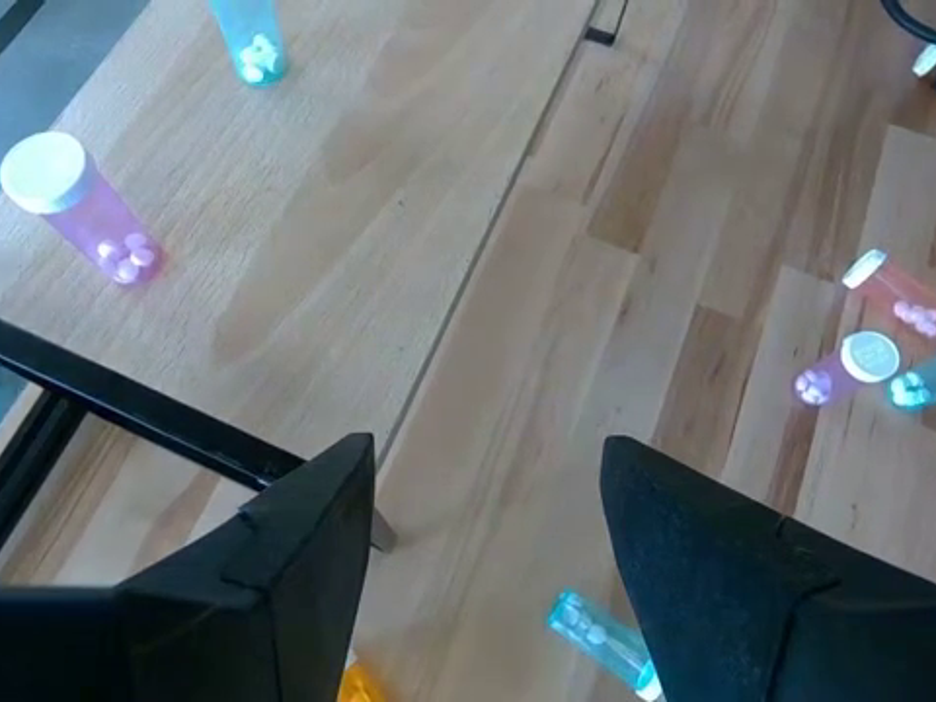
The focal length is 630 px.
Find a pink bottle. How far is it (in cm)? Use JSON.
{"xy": [55, 184], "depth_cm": 18.9}
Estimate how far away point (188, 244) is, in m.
0.253
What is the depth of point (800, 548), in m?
0.067
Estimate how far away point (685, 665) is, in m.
0.080
